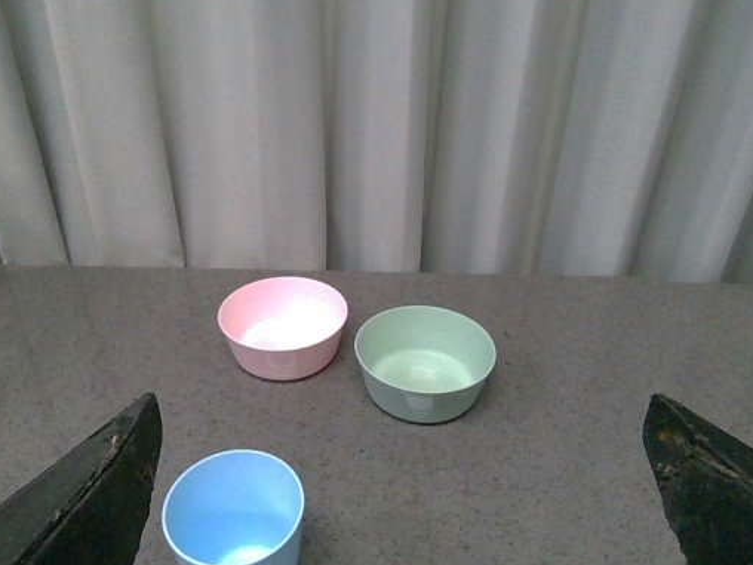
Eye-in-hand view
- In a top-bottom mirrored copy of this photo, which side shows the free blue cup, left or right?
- Left.
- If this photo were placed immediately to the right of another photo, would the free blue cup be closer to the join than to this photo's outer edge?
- Yes.
